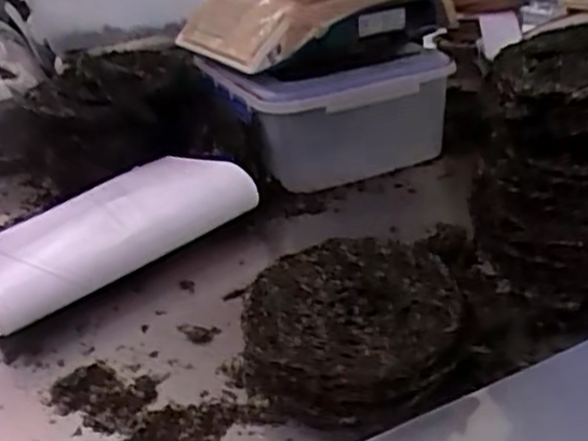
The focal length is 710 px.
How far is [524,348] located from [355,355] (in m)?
0.172

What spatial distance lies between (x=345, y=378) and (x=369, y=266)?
0.140 metres

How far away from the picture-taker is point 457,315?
57.9 centimetres

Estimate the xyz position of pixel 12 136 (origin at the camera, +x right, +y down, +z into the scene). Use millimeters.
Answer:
(-490, -146, 1250)

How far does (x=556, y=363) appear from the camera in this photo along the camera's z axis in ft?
1.968

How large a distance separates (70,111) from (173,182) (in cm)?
19.3

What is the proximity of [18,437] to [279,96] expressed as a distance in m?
0.501

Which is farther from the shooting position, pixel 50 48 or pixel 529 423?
pixel 50 48

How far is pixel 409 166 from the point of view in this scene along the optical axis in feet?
3.349

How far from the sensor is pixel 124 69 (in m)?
1.110

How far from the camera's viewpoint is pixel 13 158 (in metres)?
1.289

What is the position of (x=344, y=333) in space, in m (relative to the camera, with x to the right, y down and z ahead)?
(0.042, 0.094, 0.589)

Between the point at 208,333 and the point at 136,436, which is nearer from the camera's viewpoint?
the point at 136,436

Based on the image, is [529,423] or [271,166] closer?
[529,423]

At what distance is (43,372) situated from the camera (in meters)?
0.707

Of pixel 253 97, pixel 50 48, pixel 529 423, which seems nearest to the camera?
pixel 529 423

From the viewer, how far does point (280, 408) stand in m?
0.592

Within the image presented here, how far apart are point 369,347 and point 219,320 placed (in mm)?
224

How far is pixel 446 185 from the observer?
98.6cm

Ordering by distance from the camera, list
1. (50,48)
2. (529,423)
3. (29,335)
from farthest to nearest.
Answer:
1. (50,48)
2. (29,335)
3. (529,423)

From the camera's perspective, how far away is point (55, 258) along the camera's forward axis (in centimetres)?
101.7

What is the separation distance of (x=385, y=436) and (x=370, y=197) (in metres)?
0.451

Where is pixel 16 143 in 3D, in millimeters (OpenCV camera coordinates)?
(-481, -134, 1247)
